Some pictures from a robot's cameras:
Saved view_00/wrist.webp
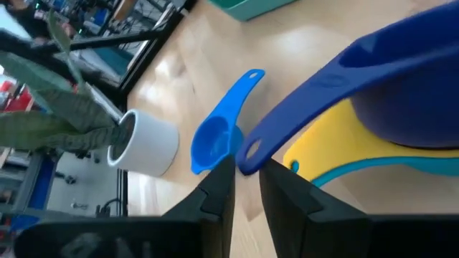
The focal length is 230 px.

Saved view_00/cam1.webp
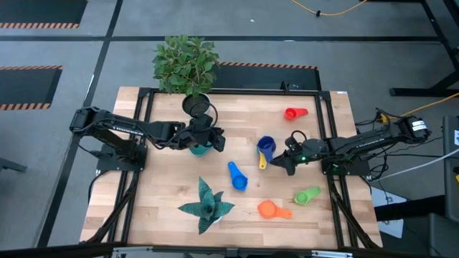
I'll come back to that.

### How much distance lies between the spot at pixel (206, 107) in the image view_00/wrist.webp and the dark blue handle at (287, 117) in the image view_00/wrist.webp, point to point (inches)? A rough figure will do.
10 inches

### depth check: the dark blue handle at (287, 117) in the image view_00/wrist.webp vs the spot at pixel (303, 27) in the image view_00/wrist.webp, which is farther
the spot at pixel (303, 27) in the image view_00/wrist.webp

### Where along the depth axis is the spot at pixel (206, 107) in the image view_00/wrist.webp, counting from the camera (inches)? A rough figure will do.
14 inches

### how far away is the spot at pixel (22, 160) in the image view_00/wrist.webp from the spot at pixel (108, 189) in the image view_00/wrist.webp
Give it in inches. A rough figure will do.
56 inches

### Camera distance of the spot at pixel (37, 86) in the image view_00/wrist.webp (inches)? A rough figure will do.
11 inches

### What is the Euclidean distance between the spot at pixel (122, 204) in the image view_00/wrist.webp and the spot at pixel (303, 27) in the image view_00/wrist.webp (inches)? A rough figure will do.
17 inches

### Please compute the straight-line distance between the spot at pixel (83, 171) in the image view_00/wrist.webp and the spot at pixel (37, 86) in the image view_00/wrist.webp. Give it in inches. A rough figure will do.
161 inches

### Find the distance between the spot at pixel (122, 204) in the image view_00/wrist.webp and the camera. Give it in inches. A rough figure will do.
17 inches

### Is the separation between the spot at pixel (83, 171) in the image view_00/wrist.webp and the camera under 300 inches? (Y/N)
Y

